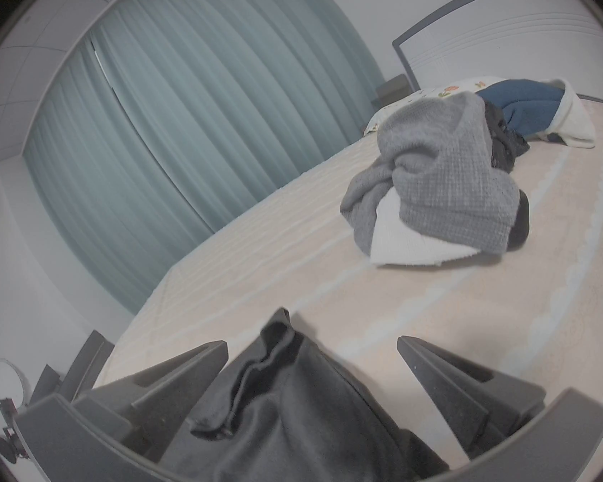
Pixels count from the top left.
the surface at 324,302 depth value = 18.4 cm.
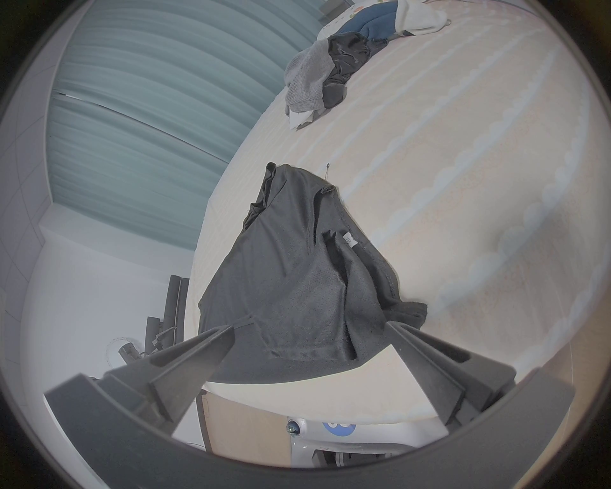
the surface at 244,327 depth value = 27.4 cm.
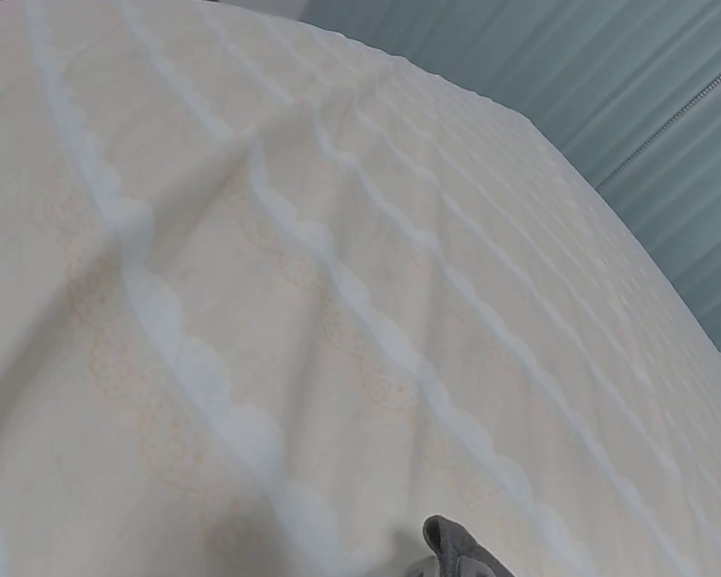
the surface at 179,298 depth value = 12.8 cm.
